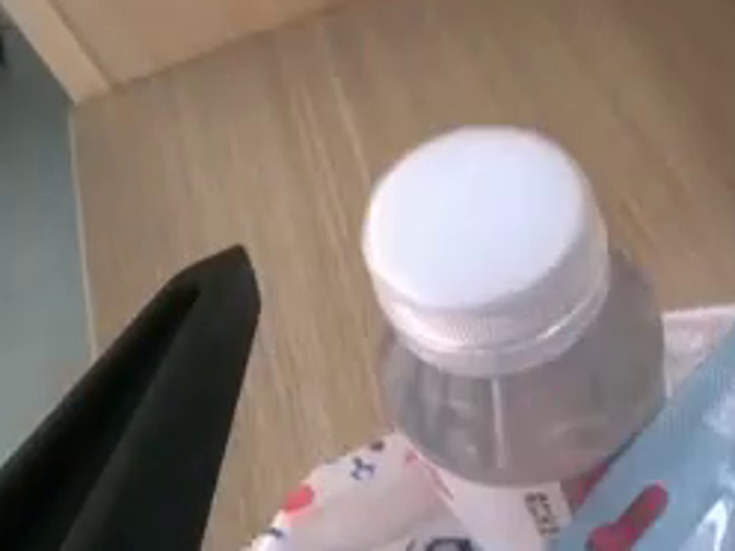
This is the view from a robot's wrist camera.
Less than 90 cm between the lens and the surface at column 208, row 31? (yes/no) yes
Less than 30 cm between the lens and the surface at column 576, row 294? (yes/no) yes
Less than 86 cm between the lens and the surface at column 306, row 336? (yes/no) yes
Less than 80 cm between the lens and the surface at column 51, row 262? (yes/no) no
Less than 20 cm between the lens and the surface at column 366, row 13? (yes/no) no
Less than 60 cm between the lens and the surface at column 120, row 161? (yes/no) yes
